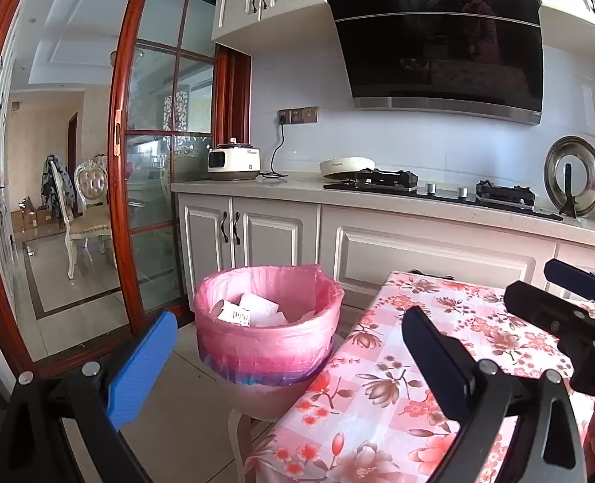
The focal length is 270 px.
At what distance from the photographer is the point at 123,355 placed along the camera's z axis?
7.5 centimetres

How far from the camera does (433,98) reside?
3.126 ft

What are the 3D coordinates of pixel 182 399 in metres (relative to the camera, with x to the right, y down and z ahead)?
(-0.468, 0.652, 0.917)

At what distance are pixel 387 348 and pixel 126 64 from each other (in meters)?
1.47

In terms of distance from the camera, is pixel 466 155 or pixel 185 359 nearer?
pixel 466 155

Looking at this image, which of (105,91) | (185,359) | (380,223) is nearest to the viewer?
(380,223)

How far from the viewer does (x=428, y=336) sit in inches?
3.53

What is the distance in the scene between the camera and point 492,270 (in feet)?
2.00

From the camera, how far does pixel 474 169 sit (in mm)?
1021

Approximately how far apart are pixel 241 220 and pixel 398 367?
81.1 centimetres

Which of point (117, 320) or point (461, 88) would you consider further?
point (117, 320)

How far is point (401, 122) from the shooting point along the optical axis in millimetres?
1149

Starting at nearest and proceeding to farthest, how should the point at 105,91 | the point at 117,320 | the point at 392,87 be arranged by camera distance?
the point at 392,87 → the point at 117,320 → the point at 105,91

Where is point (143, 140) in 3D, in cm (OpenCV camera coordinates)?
(-78.1, -51.1, 116.8)

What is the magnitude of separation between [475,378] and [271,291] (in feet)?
1.68

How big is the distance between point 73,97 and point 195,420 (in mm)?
5268

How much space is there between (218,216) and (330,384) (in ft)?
2.95

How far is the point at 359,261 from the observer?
0.82 metres

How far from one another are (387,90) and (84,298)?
2.33 metres

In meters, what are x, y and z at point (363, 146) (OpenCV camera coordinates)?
(0.332, -0.469, 1.279)

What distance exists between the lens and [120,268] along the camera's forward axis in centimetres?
113.7

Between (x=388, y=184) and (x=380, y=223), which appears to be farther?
(x=388, y=184)

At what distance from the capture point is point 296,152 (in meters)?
1.48
